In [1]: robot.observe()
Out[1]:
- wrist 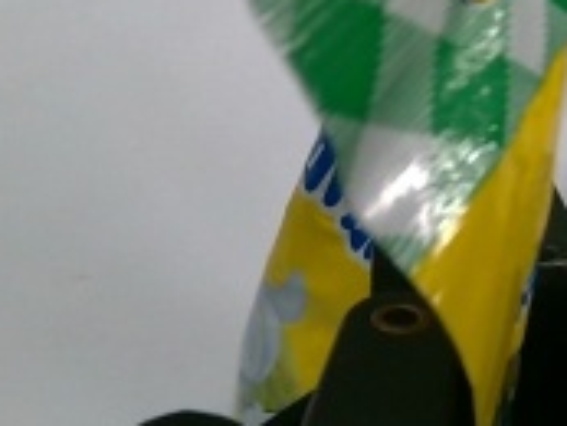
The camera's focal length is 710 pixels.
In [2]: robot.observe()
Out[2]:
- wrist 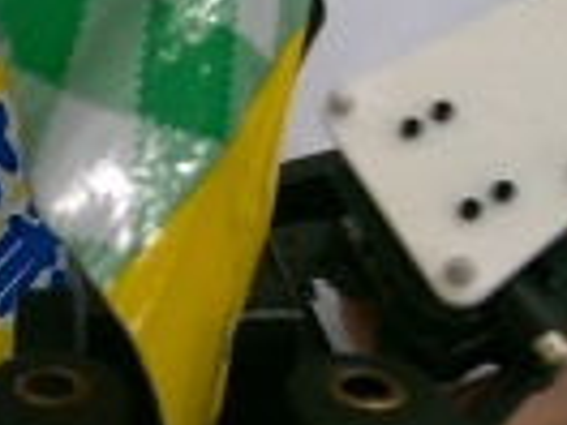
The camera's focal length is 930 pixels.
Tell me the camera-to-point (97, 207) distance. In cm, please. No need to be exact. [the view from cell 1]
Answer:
About 28 cm
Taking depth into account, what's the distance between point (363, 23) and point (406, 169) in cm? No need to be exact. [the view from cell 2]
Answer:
About 28 cm
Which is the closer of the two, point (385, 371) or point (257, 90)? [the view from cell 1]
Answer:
Point (385, 371)
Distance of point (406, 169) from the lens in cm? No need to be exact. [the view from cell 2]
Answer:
About 20 cm
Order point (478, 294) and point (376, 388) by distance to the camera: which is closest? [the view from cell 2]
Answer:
Point (376, 388)
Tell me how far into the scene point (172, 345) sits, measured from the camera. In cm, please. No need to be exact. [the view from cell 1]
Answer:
About 26 cm
